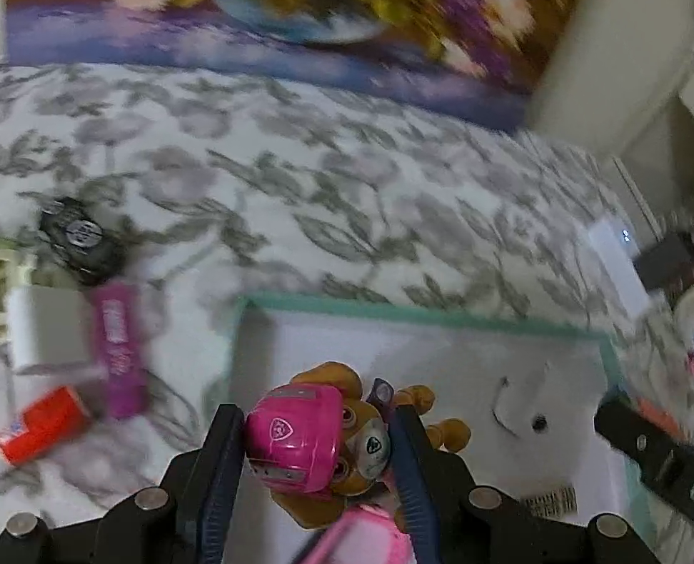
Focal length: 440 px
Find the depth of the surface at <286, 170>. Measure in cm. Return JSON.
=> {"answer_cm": 33.4}
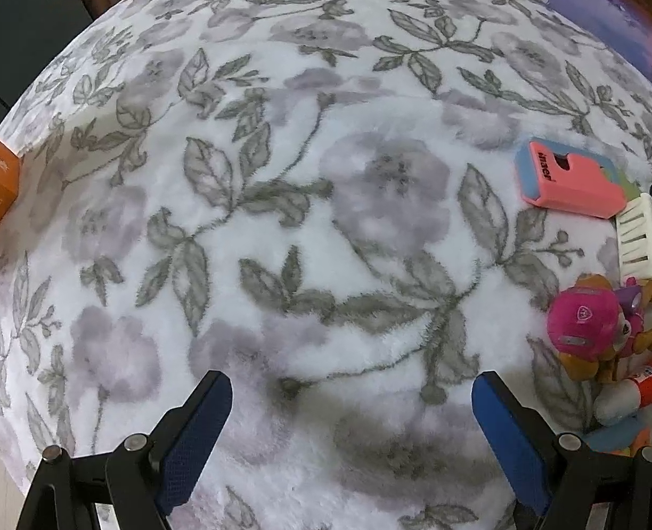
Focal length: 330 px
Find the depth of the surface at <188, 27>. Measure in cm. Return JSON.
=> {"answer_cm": 21.8}
